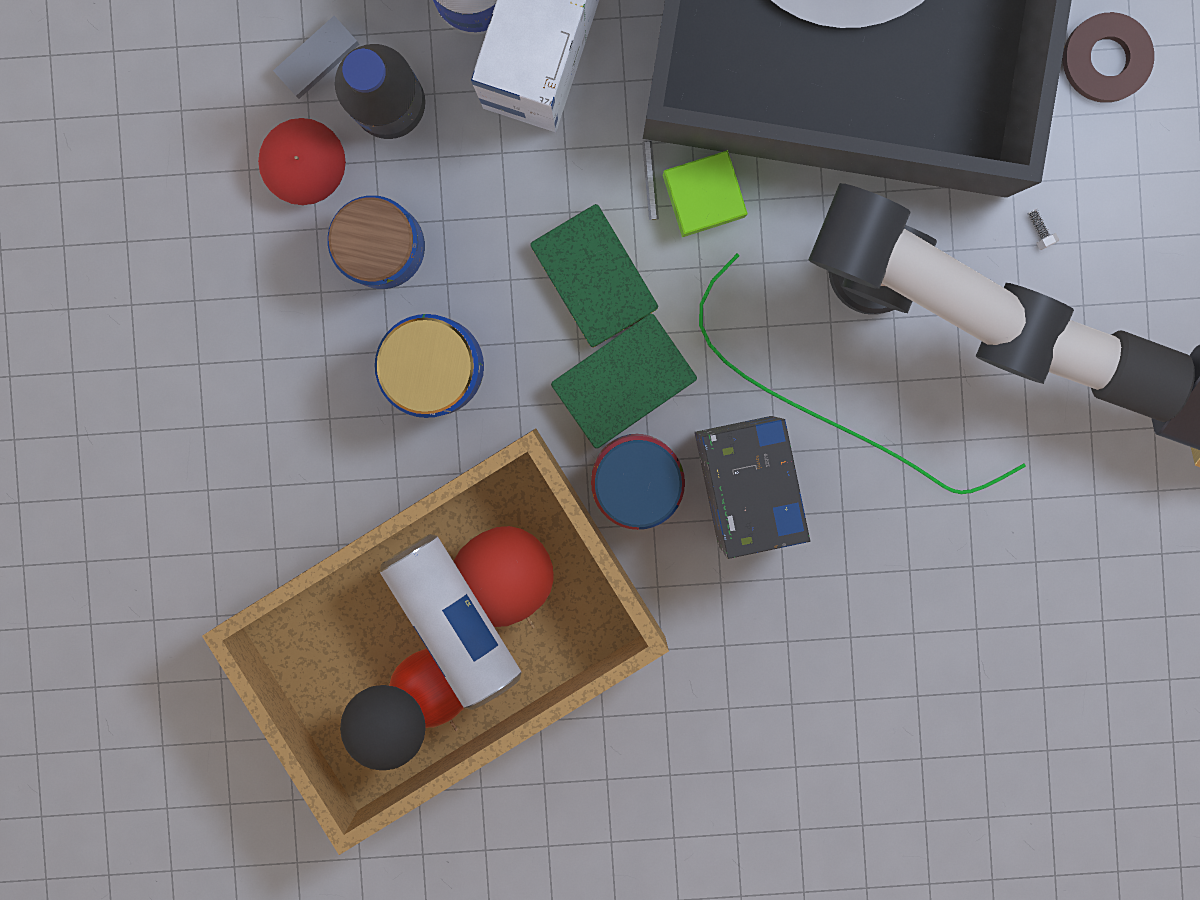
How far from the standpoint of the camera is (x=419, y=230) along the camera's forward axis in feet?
6.939

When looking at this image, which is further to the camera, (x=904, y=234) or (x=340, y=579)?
(x=340, y=579)

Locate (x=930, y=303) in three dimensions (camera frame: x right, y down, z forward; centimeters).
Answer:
(24.0, -10.6, 193.6)

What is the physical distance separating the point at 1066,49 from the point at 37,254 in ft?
2.787

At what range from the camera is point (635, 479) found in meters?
2.064

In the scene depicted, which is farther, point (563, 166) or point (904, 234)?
point (563, 166)

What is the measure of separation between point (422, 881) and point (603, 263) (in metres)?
0.526

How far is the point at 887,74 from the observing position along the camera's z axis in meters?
2.158

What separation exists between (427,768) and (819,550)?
365mm

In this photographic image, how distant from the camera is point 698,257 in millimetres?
2165

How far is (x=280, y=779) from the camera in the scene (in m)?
2.177

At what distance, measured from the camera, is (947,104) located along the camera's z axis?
2159 mm

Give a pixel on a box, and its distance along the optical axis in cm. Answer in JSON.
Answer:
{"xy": [752, 486], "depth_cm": 200.4}

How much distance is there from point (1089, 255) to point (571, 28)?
494mm

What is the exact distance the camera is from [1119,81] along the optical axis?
214.2 cm

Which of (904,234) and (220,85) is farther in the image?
(220,85)

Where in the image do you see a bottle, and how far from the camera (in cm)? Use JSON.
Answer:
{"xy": [380, 91], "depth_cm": 196.9}

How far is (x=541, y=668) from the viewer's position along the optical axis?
217.2 cm

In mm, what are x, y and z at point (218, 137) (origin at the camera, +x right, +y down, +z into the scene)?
(-310, -254, 2163)
